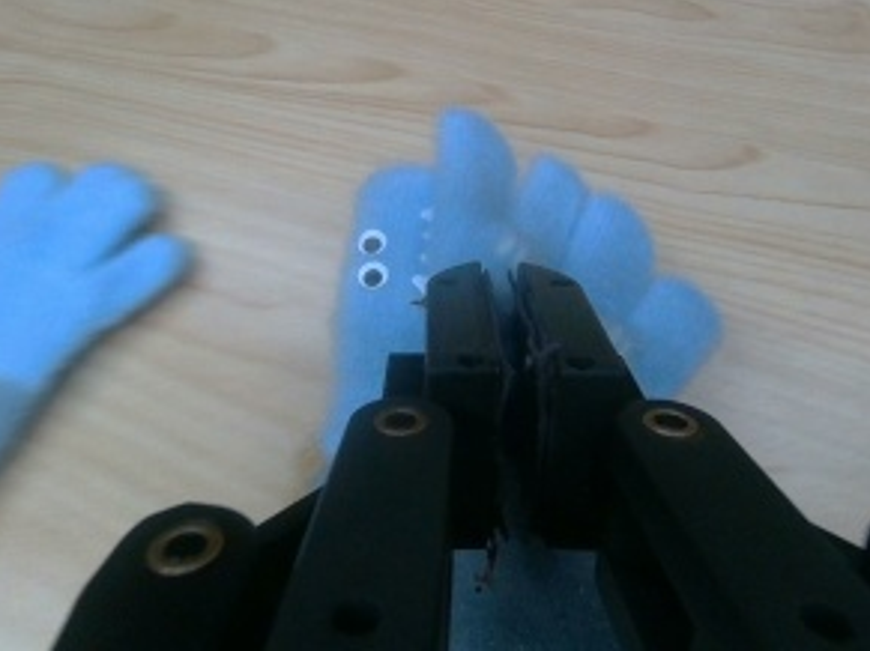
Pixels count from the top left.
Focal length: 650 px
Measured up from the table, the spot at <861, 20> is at 0.0 centimetres.
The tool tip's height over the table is 5.8 centimetres.
